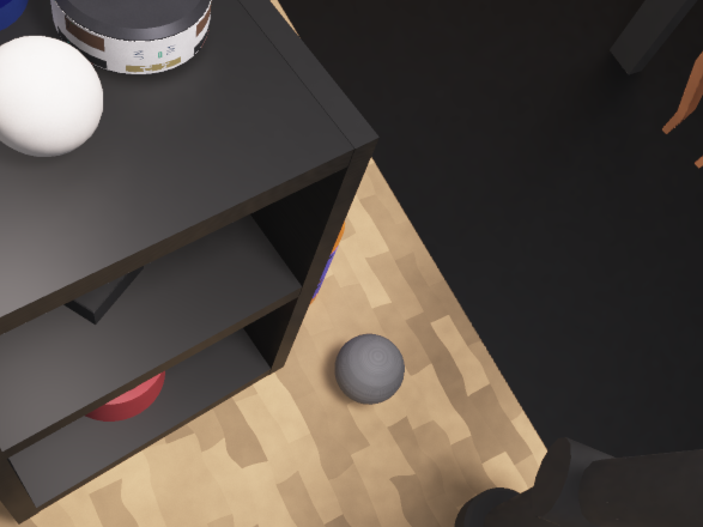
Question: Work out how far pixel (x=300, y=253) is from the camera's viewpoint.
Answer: It's roughly 57.6 cm from the lens.

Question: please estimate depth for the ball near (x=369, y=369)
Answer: About 72.4 cm from the camera.

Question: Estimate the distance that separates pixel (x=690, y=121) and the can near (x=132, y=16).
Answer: approx 219.2 cm

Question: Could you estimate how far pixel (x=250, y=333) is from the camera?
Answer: I'd say 75.4 cm.

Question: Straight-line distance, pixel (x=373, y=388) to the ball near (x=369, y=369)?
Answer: roughly 1.8 cm

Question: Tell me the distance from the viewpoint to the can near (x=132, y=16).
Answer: The can near (x=132, y=16) sits about 41.3 cm away.

